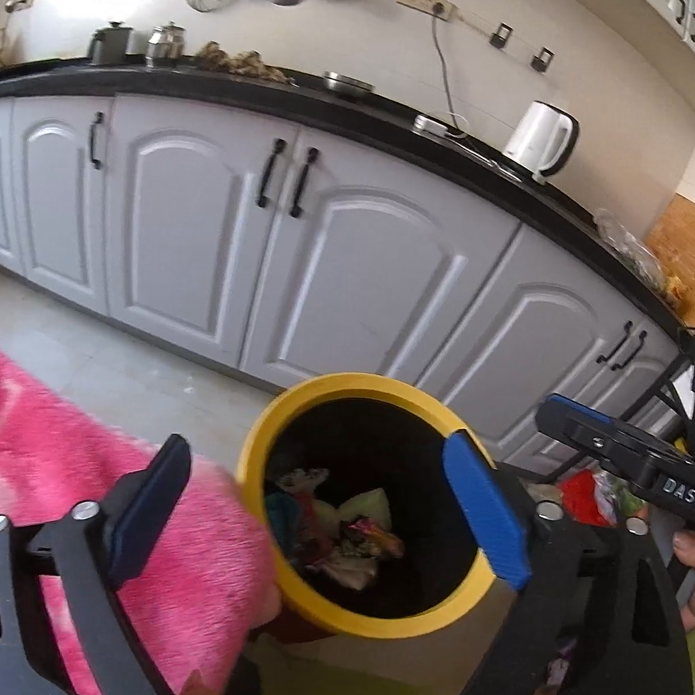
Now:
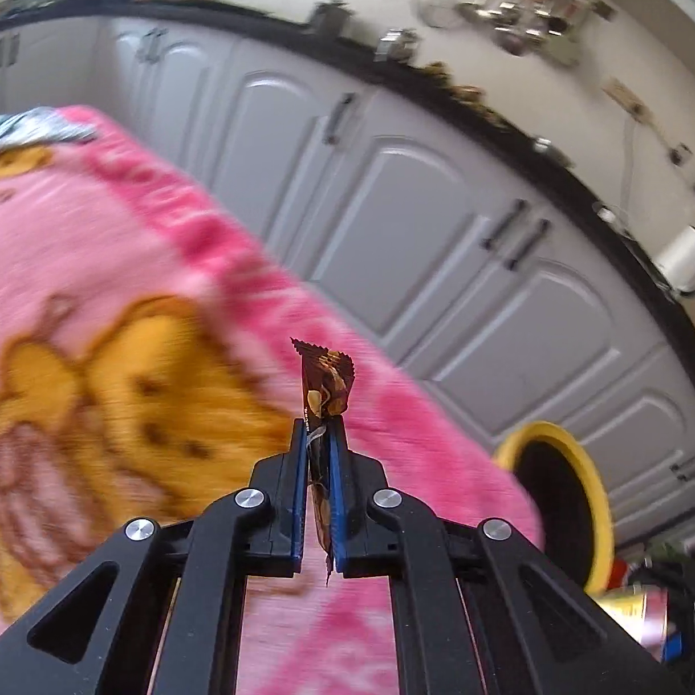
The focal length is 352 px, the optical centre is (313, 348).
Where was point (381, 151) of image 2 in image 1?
[139, 155]
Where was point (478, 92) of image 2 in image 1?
[251, 55]
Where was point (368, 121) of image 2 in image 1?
[118, 132]
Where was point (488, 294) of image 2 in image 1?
[286, 252]
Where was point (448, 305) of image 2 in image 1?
[254, 279]
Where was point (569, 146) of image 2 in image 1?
[372, 71]
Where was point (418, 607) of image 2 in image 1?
on the gripper
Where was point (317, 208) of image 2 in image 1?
[110, 232]
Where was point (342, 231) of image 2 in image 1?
[135, 245]
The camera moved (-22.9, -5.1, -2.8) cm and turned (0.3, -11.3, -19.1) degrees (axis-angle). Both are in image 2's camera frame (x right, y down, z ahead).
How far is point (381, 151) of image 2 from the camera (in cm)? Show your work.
Match in image 1: (139, 155)
Lens distortion: too large to triangulate
Estimated depth ≈ 62.6 cm
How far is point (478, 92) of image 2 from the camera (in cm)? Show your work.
Match in image 1: (251, 55)
Lens distortion: too large to triangulate
Estimated depth ≈ 71.6 cm
